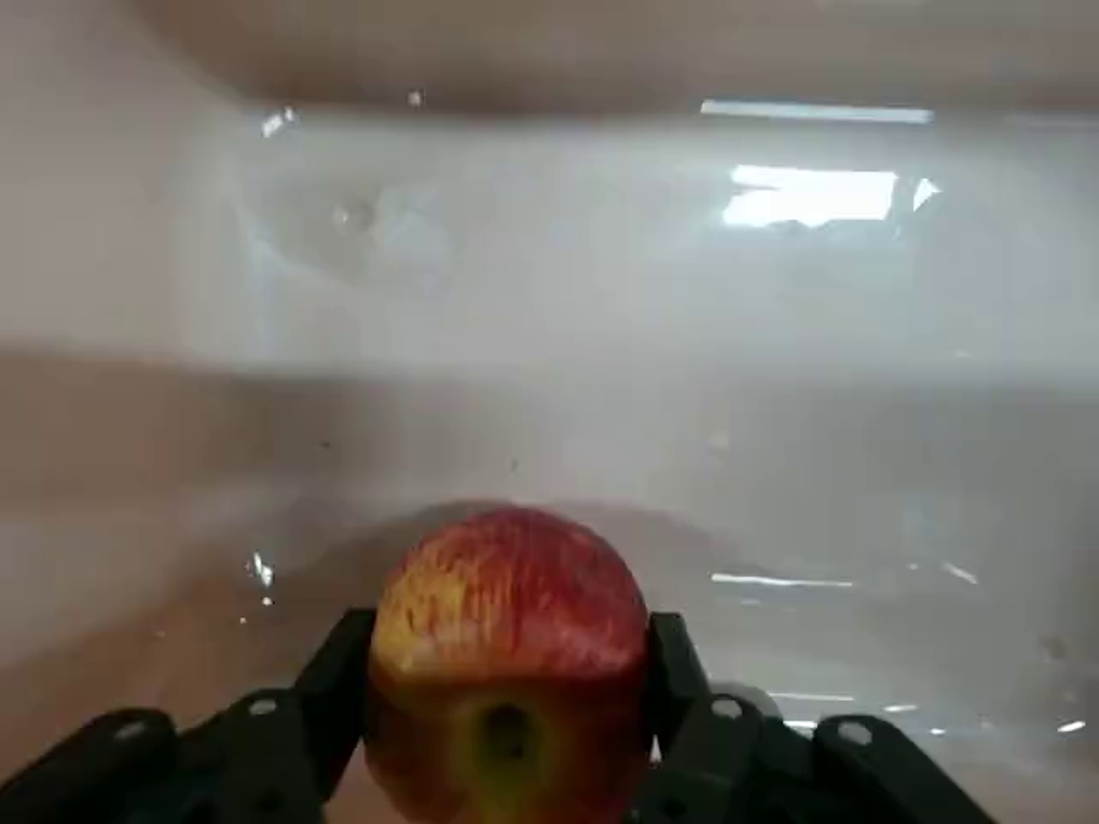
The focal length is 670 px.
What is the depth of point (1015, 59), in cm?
15.8
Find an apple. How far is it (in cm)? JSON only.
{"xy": [505, 670], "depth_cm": 12.1}
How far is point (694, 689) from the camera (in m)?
0.112
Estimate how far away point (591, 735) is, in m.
0.125
